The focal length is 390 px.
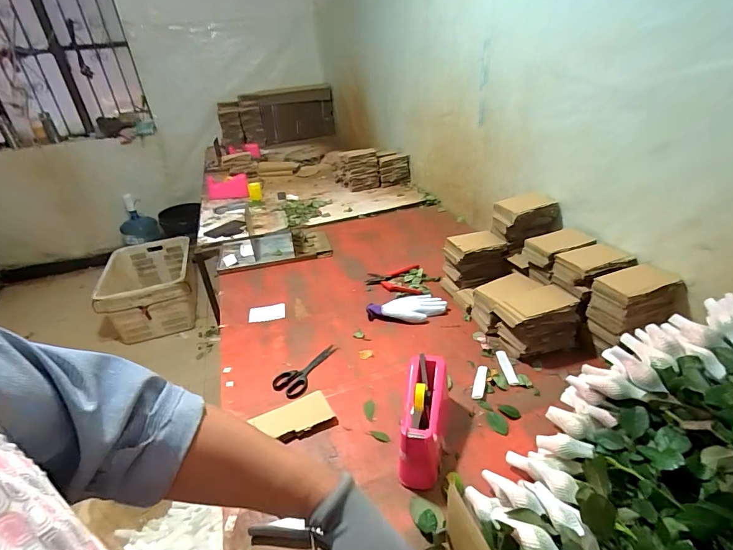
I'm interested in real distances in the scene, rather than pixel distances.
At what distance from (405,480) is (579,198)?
2.633 ft

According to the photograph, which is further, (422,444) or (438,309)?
(438,309)

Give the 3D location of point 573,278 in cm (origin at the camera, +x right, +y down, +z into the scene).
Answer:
(46.1, 0.7, 86.4)

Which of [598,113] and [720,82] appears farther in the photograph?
[598,113]

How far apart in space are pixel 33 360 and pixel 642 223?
1040 millimetres

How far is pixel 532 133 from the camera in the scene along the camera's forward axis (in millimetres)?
1221

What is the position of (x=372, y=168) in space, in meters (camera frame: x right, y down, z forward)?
(0.028, -0.507, 1.857)

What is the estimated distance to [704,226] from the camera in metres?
0.72

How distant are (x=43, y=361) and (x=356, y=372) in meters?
0.63

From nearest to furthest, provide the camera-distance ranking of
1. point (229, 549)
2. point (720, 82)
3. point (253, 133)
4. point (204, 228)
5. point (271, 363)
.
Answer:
point (229, 549), point (720, 82), point (271, 363), point (204, 228), point (253, 133)

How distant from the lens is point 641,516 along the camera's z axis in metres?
0.47

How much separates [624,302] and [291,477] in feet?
2.32

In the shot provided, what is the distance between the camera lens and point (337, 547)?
1.072ft

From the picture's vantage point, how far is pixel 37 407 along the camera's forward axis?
28.2cm

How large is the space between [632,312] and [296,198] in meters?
1.39

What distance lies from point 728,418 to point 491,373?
380 mm

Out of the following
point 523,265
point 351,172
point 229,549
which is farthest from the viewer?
point 351,172

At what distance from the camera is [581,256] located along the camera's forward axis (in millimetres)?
913

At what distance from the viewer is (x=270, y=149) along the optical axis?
8.415 feet

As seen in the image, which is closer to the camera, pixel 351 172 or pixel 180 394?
pixel 180 394

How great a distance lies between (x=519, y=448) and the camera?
26.92 inches

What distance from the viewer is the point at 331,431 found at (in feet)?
2.41

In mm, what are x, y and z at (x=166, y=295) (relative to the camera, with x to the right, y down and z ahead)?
(-1133, 116, 2202)
